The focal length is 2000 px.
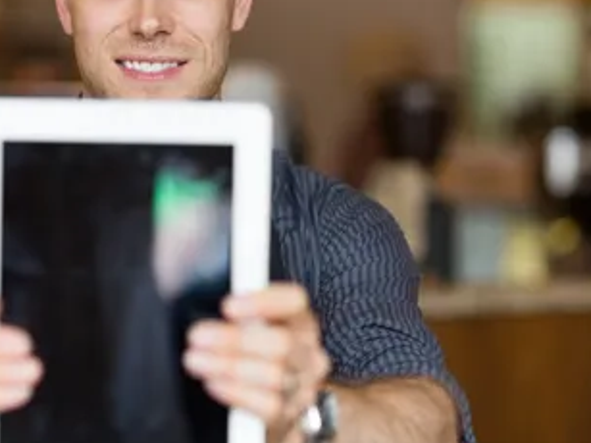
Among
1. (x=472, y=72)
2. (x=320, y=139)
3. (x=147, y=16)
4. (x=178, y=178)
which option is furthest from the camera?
(x=472, y=72)

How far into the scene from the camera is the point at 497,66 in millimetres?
10130

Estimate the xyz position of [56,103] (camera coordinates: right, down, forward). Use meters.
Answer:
(-0.15, -0.07, 1.23)

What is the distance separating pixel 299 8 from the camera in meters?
7.79

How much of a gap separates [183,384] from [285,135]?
3.22 m

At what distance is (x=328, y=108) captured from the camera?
7.85 meters

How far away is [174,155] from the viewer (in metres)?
1.24

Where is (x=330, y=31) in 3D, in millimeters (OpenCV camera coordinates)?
(136, -742, 7819)

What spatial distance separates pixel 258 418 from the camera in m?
1.23

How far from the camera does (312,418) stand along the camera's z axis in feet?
4.35

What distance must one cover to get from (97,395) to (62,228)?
0.35ft

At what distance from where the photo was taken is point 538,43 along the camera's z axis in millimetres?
10124

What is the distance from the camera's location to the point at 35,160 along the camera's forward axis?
48.8 inches

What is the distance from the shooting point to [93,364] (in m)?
1.24

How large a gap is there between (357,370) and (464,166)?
121 inches

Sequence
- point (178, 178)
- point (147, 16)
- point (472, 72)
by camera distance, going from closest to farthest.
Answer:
1. point (178, 178)
2. point (147, 16)
3. point (472, 72)

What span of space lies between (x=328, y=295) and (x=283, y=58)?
246 inches

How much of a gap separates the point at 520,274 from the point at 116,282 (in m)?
3.43

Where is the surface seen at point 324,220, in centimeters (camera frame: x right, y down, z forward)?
(2, 0, 163)

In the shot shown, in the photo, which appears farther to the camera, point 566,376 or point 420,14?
point 420,14

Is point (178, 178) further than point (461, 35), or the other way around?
point (461, 35)

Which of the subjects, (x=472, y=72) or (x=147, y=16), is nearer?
(x=147, y=16)

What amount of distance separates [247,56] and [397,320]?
6266mm
